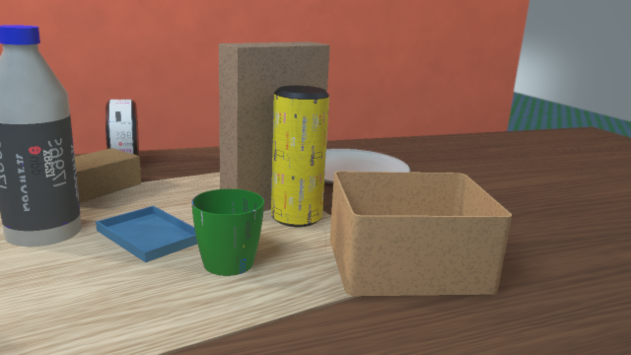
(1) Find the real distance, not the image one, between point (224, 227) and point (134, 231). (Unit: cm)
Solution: roughly 13.4 cm
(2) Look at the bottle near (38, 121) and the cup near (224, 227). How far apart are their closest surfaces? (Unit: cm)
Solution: roughly 12.3 cm
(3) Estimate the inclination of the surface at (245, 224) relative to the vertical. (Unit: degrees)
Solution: roughly 4°
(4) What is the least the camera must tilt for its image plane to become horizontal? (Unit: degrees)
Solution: roughly 71°
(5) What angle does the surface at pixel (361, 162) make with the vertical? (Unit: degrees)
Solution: roughly 88°
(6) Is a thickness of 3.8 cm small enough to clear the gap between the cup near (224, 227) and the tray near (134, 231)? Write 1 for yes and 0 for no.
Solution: 0
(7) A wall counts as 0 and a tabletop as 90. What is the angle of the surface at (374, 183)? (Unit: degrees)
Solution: roughly 0°
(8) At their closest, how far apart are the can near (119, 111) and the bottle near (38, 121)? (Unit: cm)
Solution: roughly 13.6 cm
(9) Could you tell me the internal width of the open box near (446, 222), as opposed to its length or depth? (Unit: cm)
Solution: roughly 10.2 cm
